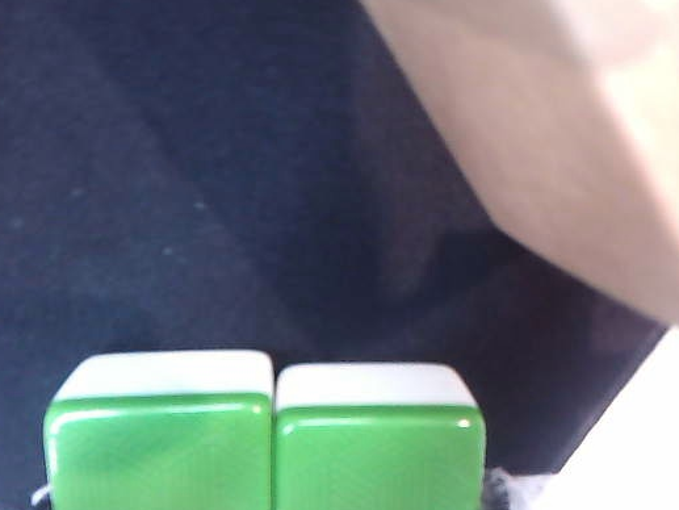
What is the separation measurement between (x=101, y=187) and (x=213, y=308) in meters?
0.03

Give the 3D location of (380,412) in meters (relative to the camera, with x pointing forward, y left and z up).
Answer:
(0.090, -0.006, -0.024)

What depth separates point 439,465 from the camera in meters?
0.09

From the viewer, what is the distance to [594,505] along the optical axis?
12.7cm

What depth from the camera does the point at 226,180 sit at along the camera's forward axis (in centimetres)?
10.0

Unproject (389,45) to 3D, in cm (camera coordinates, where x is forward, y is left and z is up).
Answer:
(9.6, -0.8, 3.3)

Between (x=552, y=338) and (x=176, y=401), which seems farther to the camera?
(x=552, y=338)

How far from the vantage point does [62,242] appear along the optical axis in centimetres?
10.0

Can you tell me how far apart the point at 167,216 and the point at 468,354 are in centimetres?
6.1

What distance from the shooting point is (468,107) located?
0.07 m

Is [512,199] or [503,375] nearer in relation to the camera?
[512,199]

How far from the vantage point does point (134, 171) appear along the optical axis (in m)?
0.10

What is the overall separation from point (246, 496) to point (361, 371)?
2.8 centimetres

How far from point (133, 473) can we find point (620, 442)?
0.314ft

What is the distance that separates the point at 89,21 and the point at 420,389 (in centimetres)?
7.8

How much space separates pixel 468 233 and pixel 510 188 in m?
0.03

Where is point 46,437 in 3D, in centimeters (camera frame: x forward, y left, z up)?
(8.6, 4.2, -2.6)

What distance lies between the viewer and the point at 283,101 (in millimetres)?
98

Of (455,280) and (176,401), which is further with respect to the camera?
(455,280)

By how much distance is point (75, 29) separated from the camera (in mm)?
92

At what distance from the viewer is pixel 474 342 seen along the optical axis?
0.11 m
